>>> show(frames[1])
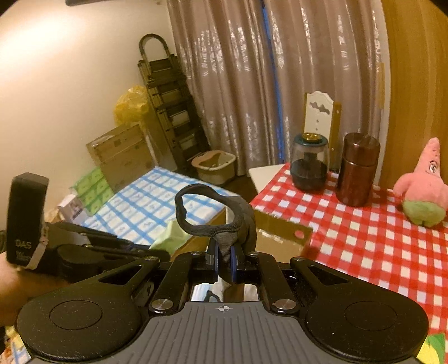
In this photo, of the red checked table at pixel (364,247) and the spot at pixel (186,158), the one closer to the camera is the red checked table at pixel (364,247).
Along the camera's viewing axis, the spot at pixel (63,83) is one hundred sixteen centimetres out.
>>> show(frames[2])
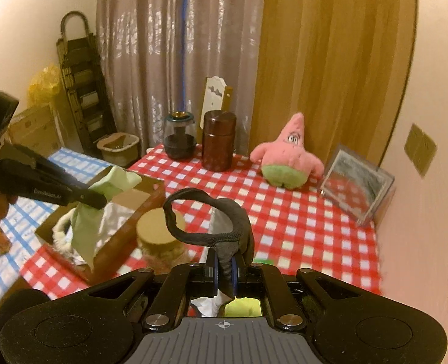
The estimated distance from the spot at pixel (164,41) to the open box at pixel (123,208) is one hundred sixty-four centimetres.
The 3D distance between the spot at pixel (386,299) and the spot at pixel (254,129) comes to eighty-two centimetres.
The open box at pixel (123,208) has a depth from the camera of fifty-five centimetres.
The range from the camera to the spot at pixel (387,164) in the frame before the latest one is fifty-three centimetres.
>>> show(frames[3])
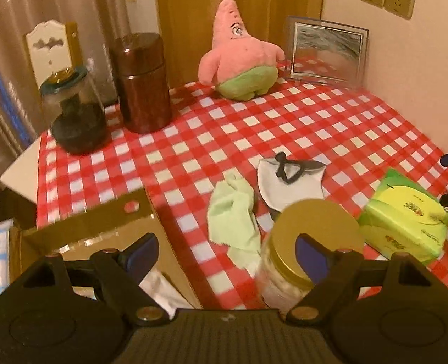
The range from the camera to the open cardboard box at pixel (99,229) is thirty-eight centimetres.
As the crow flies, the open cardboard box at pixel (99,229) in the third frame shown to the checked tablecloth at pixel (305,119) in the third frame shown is forty-seven centimetres.
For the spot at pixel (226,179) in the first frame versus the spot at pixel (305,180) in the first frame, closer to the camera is the spot at pixel (305,180) in the first frame.
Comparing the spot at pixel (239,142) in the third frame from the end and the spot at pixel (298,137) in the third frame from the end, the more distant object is the spot at pixel (239,142) in the third frame from the end.
